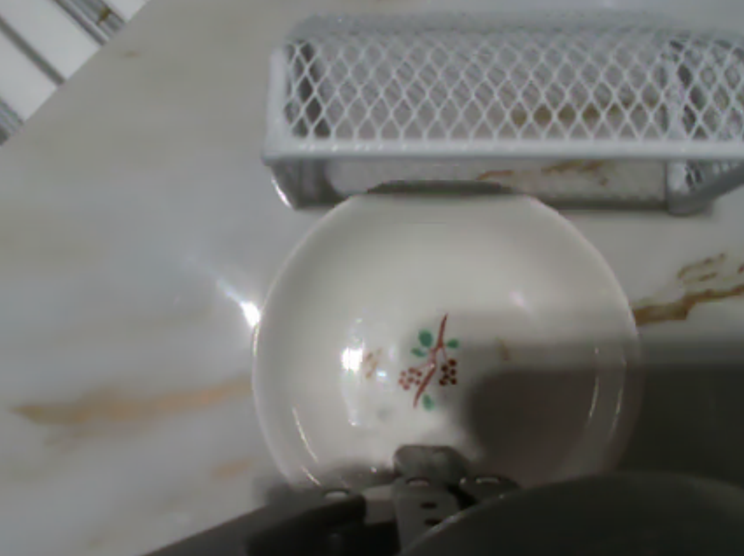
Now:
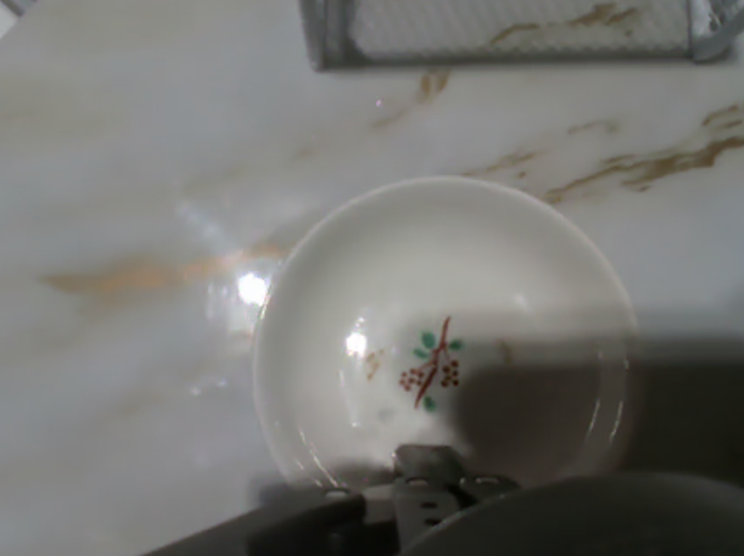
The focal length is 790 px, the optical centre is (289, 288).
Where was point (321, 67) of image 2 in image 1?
[297, 205]
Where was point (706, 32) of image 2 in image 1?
[682, 186]
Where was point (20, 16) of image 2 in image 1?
[2, 143]
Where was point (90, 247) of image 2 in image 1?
[62, 377]
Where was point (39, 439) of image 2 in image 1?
out of view
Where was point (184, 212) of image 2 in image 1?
[157, 345]
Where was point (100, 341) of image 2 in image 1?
[69, 474]
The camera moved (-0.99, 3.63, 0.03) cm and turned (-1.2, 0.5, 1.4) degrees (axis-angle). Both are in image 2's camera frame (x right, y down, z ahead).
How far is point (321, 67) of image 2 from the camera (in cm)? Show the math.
Match in image 1: (297, 205)
Lens distortion: small
Corrected for the turn = (297, 205) rotated by (1.2, -0.5, -1.4) degrees = (288, 188)
Shift in y = 188 - 67 = 121 px
Pixels from centre = 188 - 288 = -100 px
Depth = (focal length * move down - pixels from centre * move ahead) / shift = (790 * 3.63 - (-100) * 0.03) / 121 = (2867.7 - (-3)) / 121 = 2870.7 / 121 = 23.7 cm
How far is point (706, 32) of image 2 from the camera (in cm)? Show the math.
Match in image 1: (682, 186)
Lens distortion: small
Corrected for the turn = (682, 186) rotated by (1.2, -0.5, -1.4) degrees = (672, 160)
Shift in y = 160 - 32 = 128 px
Pixels from centre = 160 - 288 = -128 px
Depth = (focal length * move down - pixels from centre * move ahead) / shift = (790 * 3.63 - (-128) * 0.03) / 128 = (2867.7 - (-3.84)) / 128 = 2871.54 / 128 = 22.4 cm
